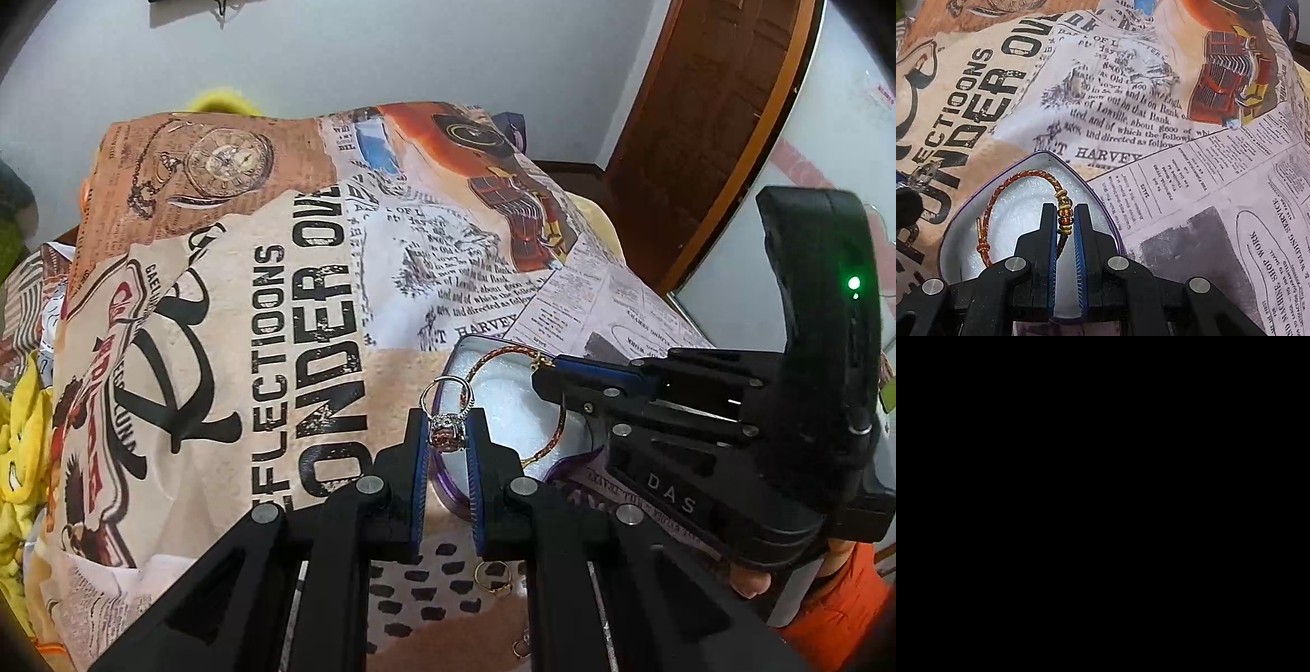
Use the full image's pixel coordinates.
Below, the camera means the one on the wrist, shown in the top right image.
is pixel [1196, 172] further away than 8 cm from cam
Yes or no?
Yes
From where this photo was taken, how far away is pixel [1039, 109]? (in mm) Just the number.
190
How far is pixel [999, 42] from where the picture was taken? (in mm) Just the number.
234
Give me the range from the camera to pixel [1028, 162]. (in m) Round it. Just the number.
0.16
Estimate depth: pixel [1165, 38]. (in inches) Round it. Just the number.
13
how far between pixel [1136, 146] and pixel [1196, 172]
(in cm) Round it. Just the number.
5
